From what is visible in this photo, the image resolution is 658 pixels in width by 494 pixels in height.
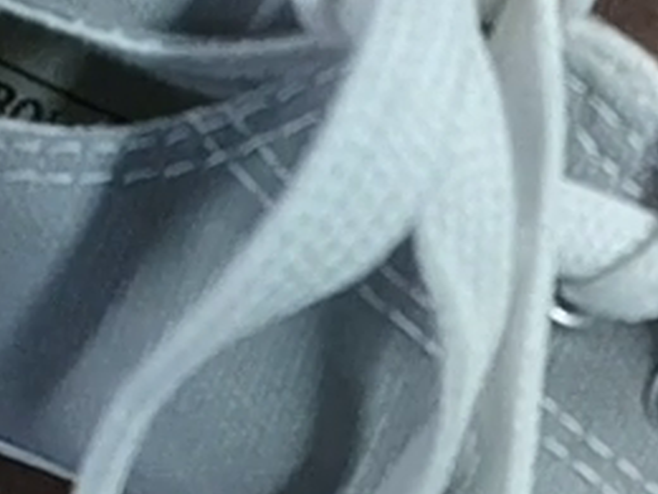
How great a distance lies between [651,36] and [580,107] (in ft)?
0.295

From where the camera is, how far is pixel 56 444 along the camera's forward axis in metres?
0.086

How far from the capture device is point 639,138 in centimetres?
6.8

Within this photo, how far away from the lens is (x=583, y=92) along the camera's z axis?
0.068 meters

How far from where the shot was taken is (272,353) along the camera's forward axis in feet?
0.232

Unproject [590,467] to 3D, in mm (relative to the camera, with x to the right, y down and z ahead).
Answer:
(25, 21, 77)

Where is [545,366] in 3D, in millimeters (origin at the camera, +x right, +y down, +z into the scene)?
(19, 10, 73)

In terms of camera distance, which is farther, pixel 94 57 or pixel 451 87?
pixel 94 57

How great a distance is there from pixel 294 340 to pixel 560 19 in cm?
3.3

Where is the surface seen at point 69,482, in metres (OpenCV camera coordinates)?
(-0.039, 0.033, 0.118)

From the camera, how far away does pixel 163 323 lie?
0.076 m

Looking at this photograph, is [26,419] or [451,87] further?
[26,419]

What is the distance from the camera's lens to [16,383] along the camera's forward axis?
8.4cm

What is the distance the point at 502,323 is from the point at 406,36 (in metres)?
0.023

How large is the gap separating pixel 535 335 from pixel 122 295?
3.7 centimetres

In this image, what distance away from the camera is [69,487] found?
117 mm

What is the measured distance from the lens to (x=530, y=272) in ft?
0.210

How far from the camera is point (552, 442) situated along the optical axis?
3.02 inches

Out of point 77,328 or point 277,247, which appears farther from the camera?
point 77,328

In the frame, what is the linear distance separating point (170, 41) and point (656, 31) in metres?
0.101
